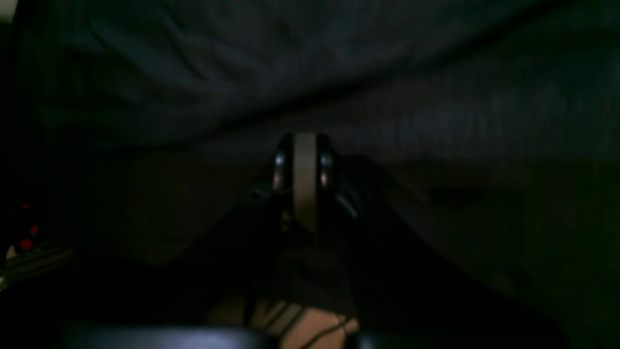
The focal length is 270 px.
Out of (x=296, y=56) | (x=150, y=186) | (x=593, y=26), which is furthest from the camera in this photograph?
(x=150, y=186)

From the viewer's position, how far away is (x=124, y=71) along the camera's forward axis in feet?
0.94

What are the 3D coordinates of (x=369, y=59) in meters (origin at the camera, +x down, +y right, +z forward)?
(-0.071, 0.037, 0.164)

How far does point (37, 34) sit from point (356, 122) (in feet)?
1.60

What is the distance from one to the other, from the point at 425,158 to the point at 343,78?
73 mm

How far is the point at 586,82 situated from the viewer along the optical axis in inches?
4.70

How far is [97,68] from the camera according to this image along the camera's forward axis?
308 millimetres

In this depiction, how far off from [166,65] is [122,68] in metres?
0.07

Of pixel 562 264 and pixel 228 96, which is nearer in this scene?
pixel 562 264

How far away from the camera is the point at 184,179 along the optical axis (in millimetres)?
270

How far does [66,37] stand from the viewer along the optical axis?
1.082 ft

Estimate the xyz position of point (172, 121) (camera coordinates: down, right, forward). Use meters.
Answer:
(-0.053, -0.137, 0.262)

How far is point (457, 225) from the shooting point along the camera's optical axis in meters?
0.15

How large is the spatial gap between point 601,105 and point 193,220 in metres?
0.31

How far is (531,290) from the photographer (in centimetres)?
14.3

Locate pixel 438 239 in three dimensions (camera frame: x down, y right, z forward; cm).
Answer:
(3.9, 7.8, 16.2)

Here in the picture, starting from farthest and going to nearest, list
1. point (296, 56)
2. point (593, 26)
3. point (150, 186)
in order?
1. point (150, 186)
2. point (296, 56)
3. point (593, 26)

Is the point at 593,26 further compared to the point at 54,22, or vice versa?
the point at 54,22

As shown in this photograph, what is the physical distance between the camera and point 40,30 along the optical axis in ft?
1.18

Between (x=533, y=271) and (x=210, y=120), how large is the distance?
251 millimetres

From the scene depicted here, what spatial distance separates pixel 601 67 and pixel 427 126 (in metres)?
0.08

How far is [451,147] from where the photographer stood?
15.0 centimetres

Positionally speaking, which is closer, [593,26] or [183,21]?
[593,26]
